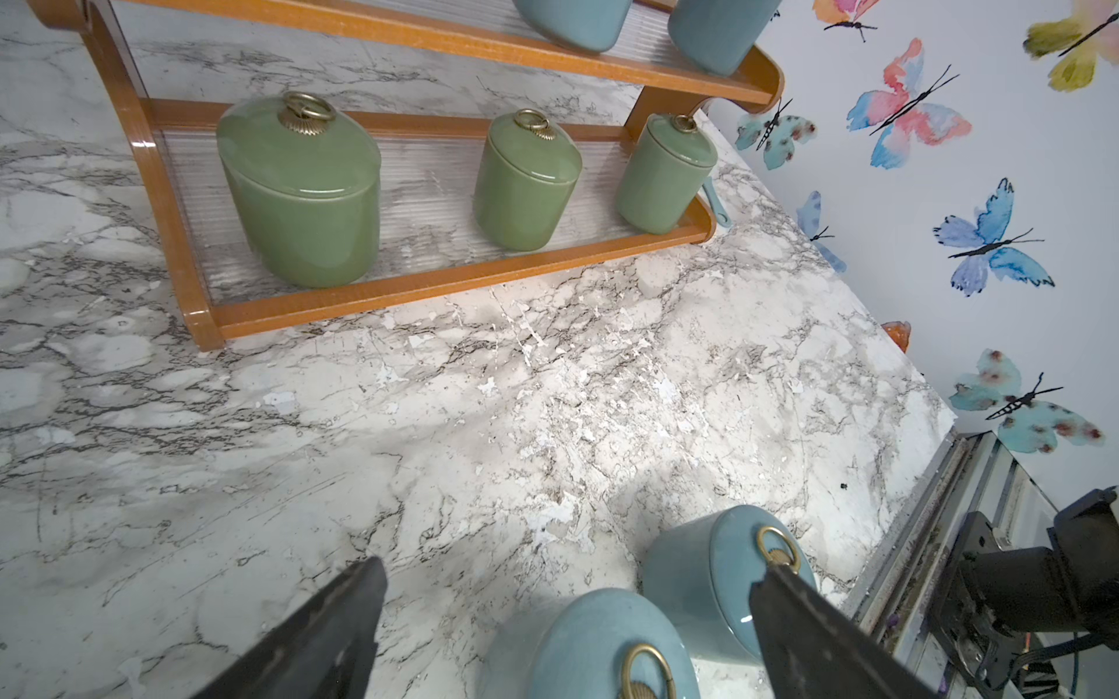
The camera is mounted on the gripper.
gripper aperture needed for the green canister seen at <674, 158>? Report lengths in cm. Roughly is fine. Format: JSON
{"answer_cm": 7}
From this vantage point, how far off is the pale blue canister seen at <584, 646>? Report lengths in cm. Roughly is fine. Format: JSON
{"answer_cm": 15}
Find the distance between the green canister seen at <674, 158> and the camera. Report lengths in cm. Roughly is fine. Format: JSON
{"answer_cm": 37}
